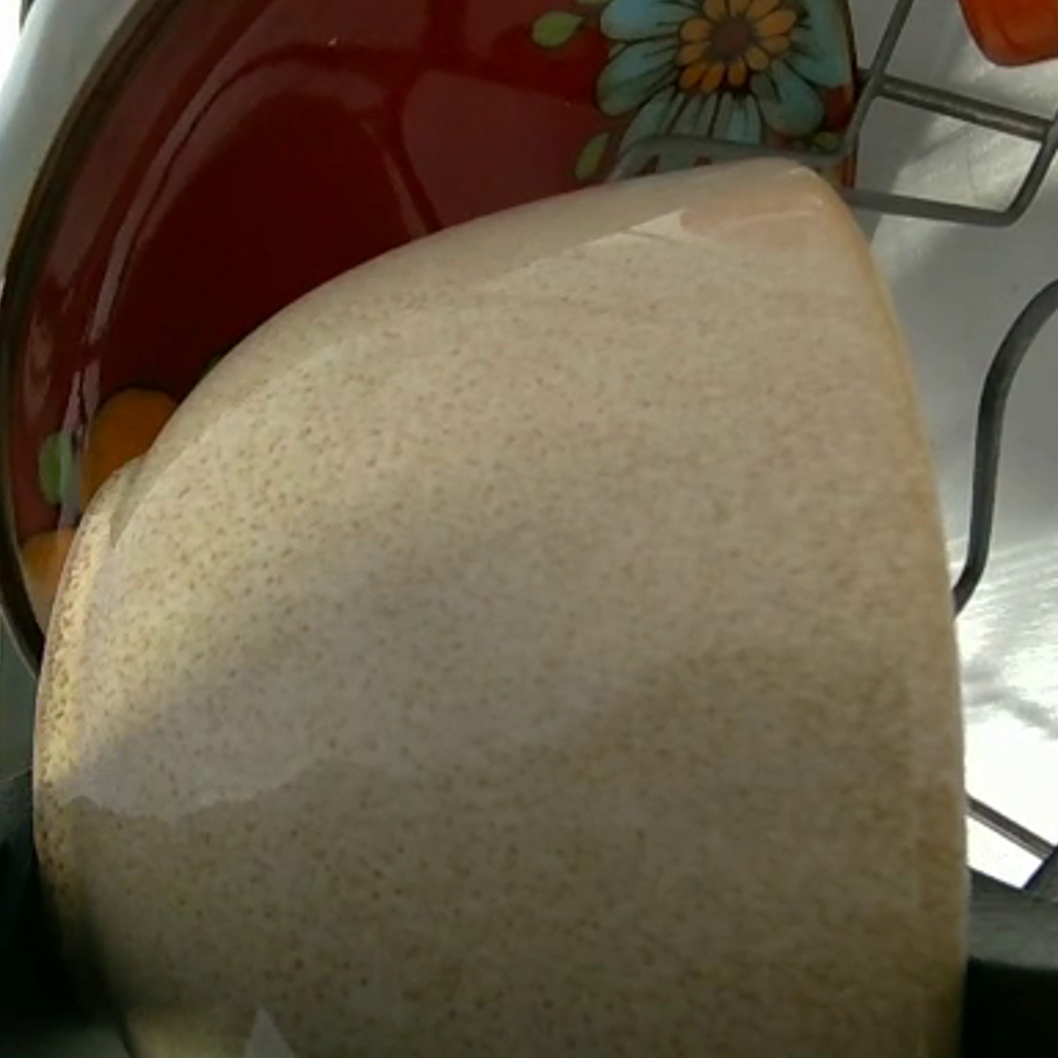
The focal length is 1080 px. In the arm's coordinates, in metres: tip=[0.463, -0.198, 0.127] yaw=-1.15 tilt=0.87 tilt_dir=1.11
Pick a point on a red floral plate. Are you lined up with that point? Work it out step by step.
Red floral plate: at (340, 84)
Going straight down, the gripper lands at: (755, 559)
Gap right in the picture ~ -0.006 m
Gap up in the picture ~ 0.078 m
Picture right, in the arm's axes = (cos(yaw), sin(yaw)) = (cos(-1.15), sin(-1.15)) = (0.408, -0.913)
Picture up, in the arm's axes = (-sin(yaw), cos(yaw)) = (0.913, 0.408)
Move = gap right * picture right + gap up * picture up = -0.006 * (0.408, -0.913) + 0.078 * (0.913, 0.408) = (0.069, 0.037) m
Goal = tip + move = (0.463, -0.198) + (0.069, 0.037) = (0.532, -0.161) m
Distance to move = sqrt(0.069**2 + 0.037**2) = 0.078 m
Lined up (within 0.02 m)? 0.078 >= 0.02, so no
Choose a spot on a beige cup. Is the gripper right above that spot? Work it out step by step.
Beige cup: at (497, 731)
Going straight down, the gripper lands at: (755, 559)
Gap right in the picture ~ 0.052 m (measured in the arm's xy plane; from this camera angle, the point appears left of the landing spot)
Gap up in the picture ~ 0.027 m (measured in the arm's xy plane; from this camera angle, the point appears below the landing spot)
Picture right, in the arm's axes = (cos(yaw), sin(yaw)) = (cos(-1.15), sin(-1.15)) = (0.408, -0.913)
Picture up, in the arm's axes = (-sin(yaw), cos(yaw)) = (0.913, 0.408)
Move = gap right * picture right + gap up * picture up = 0.052 * (0.408, -0.913) + 0.027 * (0.913, 0.408) = (0.046, -0.036) m
Goal = tip + move = (0.463, -0.198) + (0.046, -0.036) = (0.509, -0.234) m
Distance to move = sqrt(0.046**2 + (-0.036)**2) = 0.058 m
Lined up (within 0.02 m)? 0.058 >= 0.02, so no
